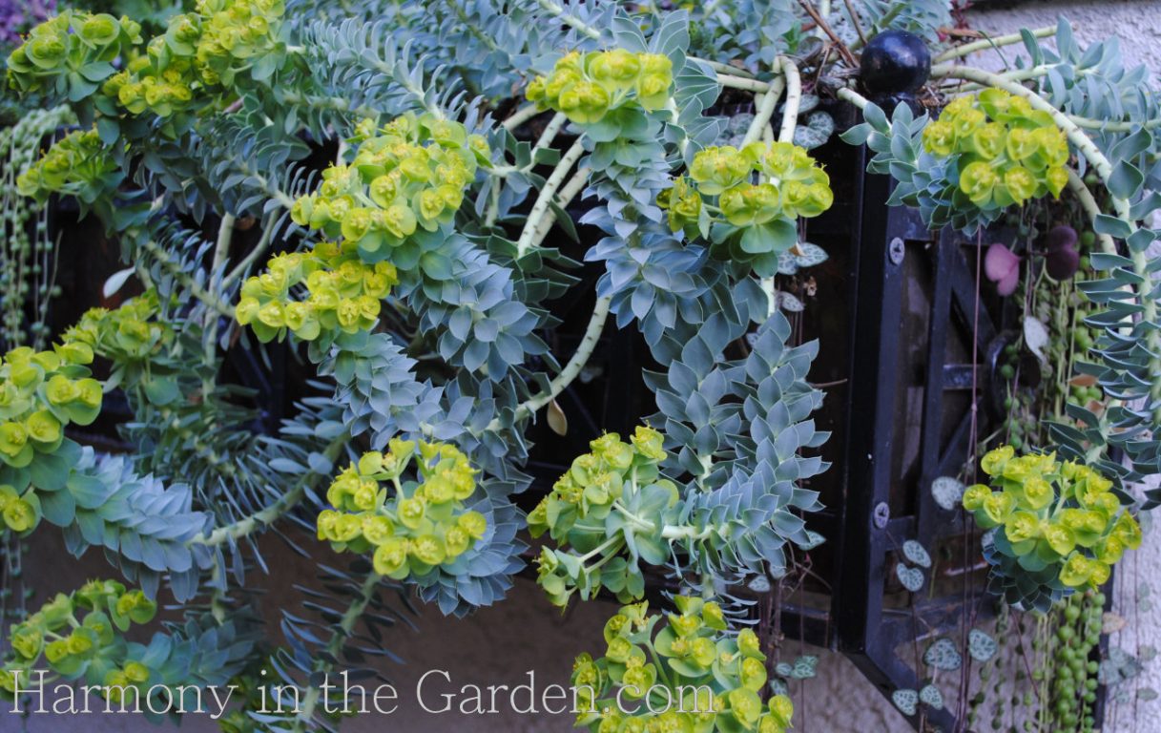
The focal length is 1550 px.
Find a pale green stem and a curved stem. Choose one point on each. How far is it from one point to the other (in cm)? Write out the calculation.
Pale green stem: pixel (569, 366), depth: about 66.8 cm
Curved stem: pixel (269, 510), depth: about 73.2 cm
Gap in the image plane: about 15.7 cm
Depth gap = 73.2 - 66.8 = 6.4 cm
Distance = sqrt(gap in the image plane^2 + depth gap^2) = sqrt(15.7^2 + 6.4^2) = 17.0 cm
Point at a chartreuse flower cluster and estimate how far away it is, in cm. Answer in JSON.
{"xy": [395, 187], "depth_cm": 59.1}
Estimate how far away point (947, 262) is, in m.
0.699
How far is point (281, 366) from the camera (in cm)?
91.2
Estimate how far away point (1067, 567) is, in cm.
60.2
